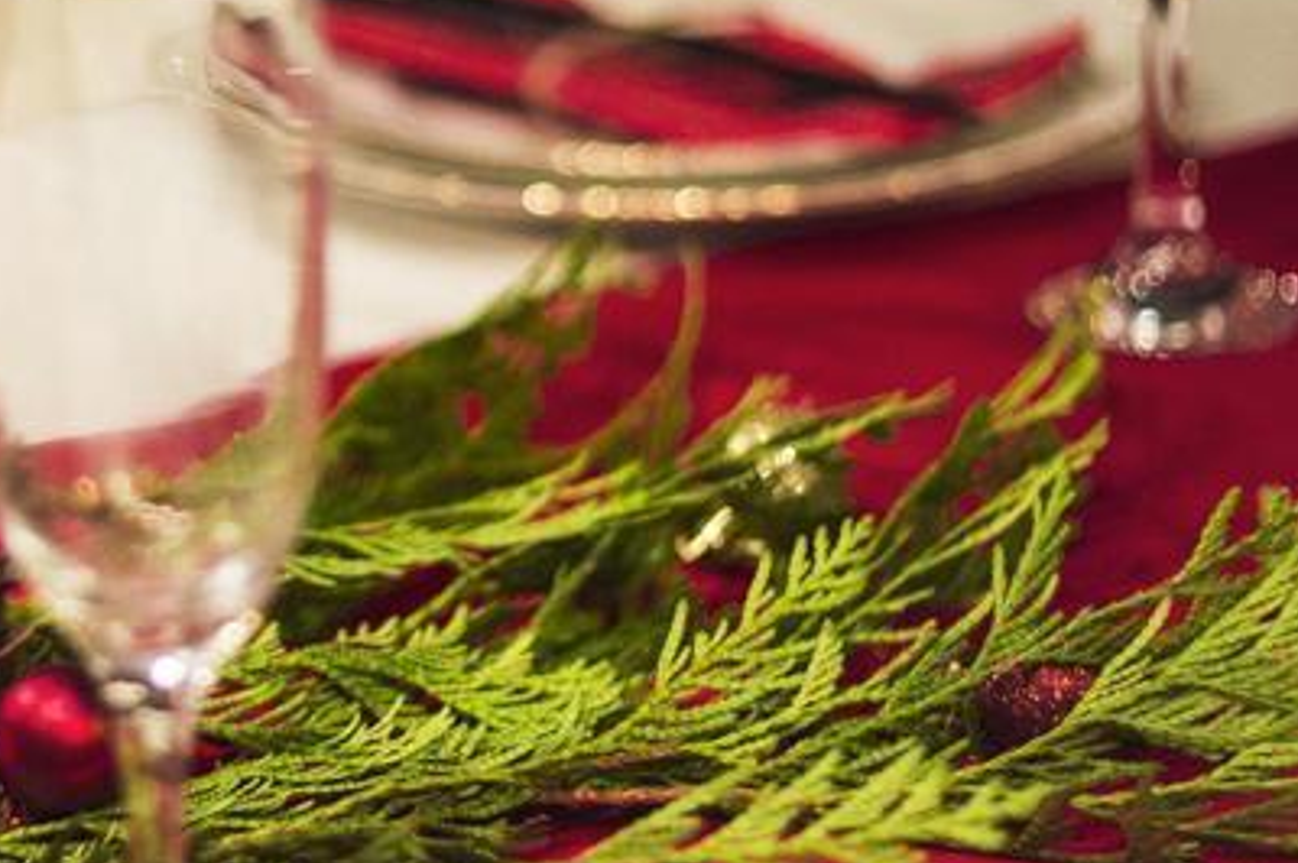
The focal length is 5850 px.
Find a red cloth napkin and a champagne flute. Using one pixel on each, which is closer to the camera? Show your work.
Red cloth napkin: at (666, 76), depth ≈ 156.9 cm
Champagne flute: at (144, 368), depth ≈ 97.6 cm
Depths: 97.6 < 156.9
Closer: champagne flute
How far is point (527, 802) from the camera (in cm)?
115.1
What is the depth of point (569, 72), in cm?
156.9
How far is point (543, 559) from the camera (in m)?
1.25
